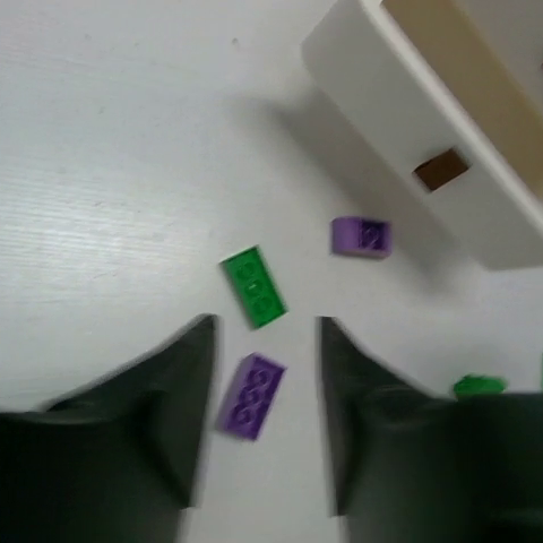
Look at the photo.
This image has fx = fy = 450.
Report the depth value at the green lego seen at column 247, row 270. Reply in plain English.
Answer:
Roughly 37.4 cm from the viewpoint.
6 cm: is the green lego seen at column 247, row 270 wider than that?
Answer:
No
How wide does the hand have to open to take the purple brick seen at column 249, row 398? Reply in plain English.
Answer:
Just about 3.5 cm.
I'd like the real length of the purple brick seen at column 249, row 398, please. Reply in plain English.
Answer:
About 6.2 cm.
